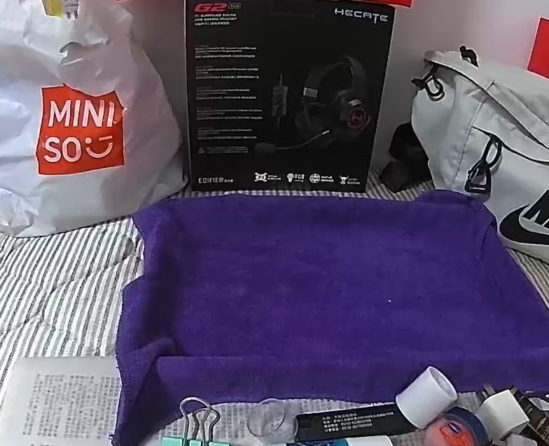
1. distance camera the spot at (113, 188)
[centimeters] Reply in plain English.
Relative to the camera, the spot at (113, 188) sits at a depth of 41.9 centimeters.
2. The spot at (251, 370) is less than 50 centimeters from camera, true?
yes
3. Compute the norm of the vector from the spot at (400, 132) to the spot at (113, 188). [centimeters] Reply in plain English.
The vector from the spot at (400, 132) to the spot at (113, 188) has a length of 37.7 centimeters.
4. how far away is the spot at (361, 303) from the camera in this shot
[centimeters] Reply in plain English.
Measured from the camera, the spot at (361, 303) is 35.0 centimeters away.
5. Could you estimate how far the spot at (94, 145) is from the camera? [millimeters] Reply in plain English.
From the lens, the spot at (94, 145) is about 372 millimeters away.
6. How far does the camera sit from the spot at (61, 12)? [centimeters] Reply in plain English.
From where the picture was taken, the spot at (61, 12) is about 29.2 centimeters away.
